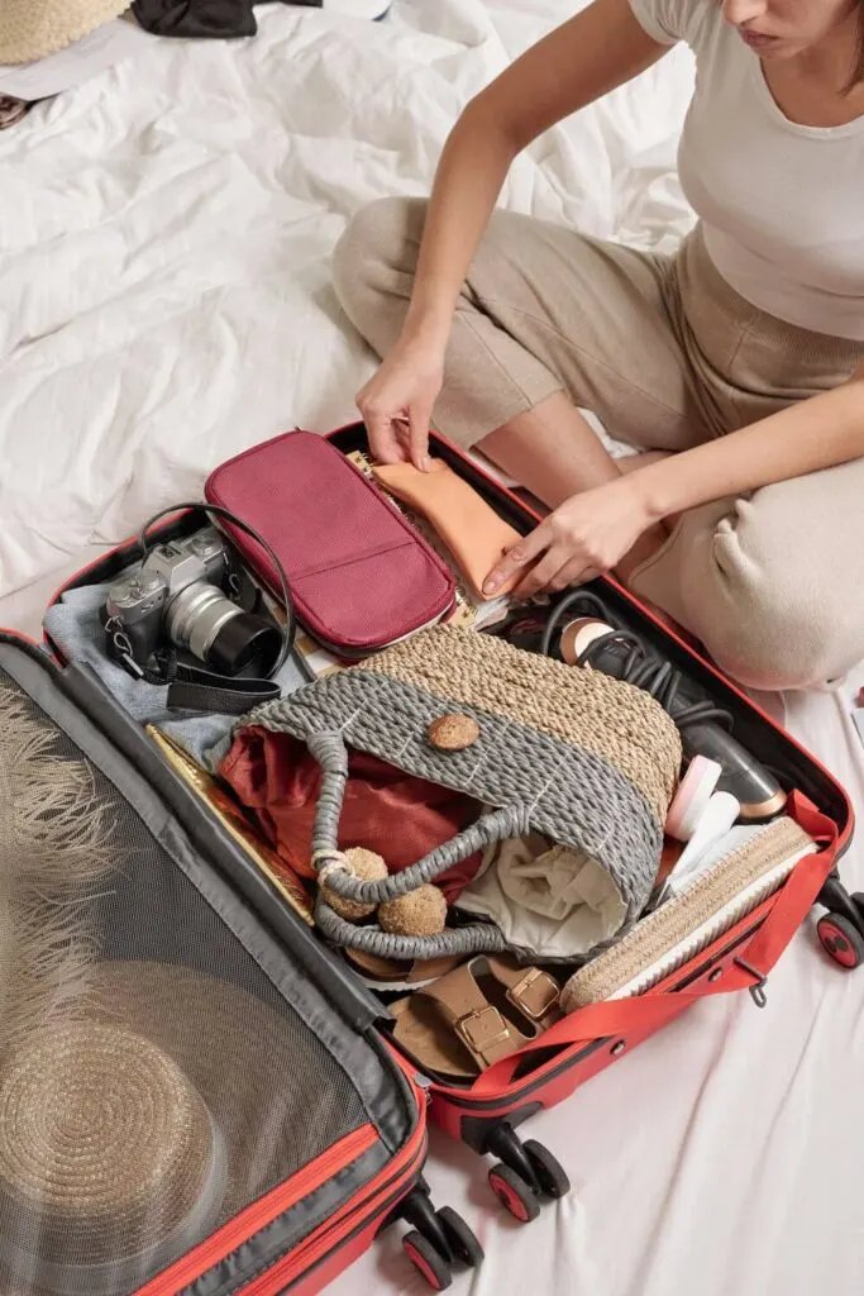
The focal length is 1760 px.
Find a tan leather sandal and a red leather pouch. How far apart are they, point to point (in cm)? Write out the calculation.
Tan leather sandal: pixel (476, 1016), depth ~ 117.2 cm
Red leather pouch: pixel (332, 543), depth ~ 134.2 cm
Gap in the image plane ~ 34.2 cm
Depth gap = 134.2 - 117.2 = 17.0 cm
Distance = sqrt(gap in the image plane**2 + depth gap**2) = sqrt(34.2**2 + 17.0**2) = 38.2 cm
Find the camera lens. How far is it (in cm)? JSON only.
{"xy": [220, 630], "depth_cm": 128.8}
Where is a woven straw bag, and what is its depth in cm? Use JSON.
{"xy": [490, 758], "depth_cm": 118.2}
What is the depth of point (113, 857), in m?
1.154
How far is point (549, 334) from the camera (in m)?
1.510
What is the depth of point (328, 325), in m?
1.564
